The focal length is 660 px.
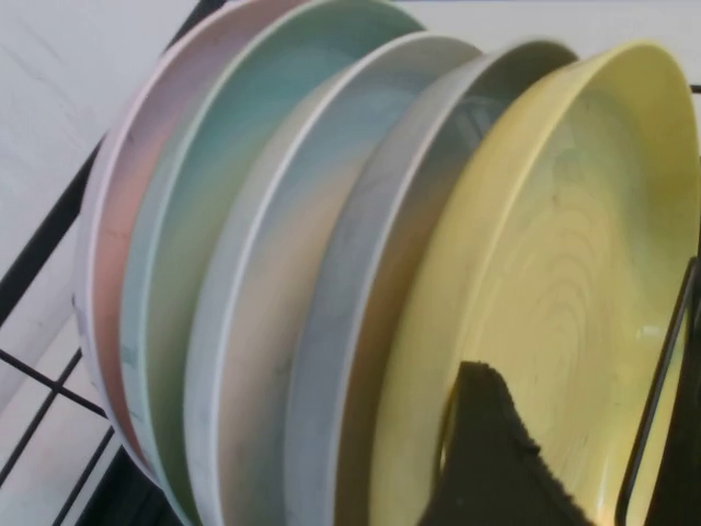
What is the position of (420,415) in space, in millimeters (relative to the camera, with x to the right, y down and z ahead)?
(12, 22, 102)

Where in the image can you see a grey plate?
[362,297]

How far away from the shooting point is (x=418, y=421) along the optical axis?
0.335 ft

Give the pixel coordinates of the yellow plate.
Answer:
(570, 275)

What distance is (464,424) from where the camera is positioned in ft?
0.296

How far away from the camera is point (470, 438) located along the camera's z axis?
0.087 meters

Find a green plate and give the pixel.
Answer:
[209,186]

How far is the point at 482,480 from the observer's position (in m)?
0.076

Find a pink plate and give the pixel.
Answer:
(116,230)

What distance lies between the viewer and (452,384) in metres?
0.103

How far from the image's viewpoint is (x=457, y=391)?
10.1 centimetres

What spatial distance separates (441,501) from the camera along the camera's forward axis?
71 mm

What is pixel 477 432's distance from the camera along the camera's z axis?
88 millimetres
